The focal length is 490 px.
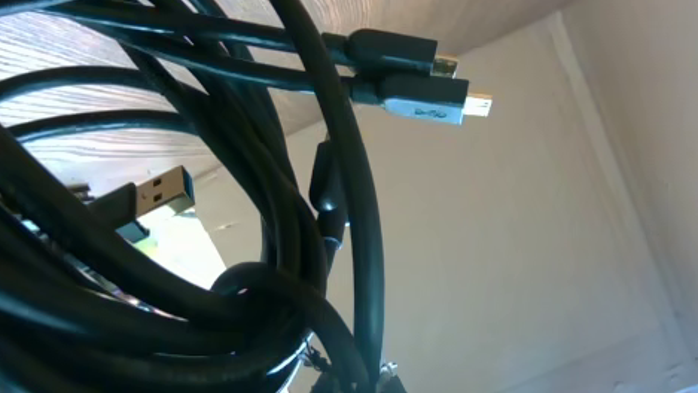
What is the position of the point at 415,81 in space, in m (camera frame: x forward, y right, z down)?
(0.113, 0.016, -0.027)

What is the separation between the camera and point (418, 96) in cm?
11.2

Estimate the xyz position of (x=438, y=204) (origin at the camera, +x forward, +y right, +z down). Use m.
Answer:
(0.937, 0.174, 0.017)

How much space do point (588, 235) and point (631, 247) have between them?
0.087 meters

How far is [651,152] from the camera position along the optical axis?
798mm

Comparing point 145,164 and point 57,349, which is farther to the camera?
point 145,164

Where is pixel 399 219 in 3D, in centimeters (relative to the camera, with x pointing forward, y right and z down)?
(94.6, 10.0, 4.6)

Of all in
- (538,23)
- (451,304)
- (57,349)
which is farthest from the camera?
(451,304)

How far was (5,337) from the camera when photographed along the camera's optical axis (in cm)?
6.8

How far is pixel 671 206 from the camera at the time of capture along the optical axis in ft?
2.636

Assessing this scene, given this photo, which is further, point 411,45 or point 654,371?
point 654,371

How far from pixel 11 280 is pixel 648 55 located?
2.688ft

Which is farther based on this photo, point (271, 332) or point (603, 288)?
point (603, 288)

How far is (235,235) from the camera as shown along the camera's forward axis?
0.982 metres

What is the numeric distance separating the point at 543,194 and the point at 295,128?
490 millimetres

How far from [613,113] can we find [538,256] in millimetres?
297

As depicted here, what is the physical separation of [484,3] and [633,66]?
34.0 cm

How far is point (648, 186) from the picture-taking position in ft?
2.809

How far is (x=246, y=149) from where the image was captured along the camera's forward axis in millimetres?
121

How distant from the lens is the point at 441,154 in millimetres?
925

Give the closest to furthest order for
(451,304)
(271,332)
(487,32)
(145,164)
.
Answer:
(271,332), (145,164), (487,32), (451,304)

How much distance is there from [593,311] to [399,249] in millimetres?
410

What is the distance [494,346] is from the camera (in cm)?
96.8
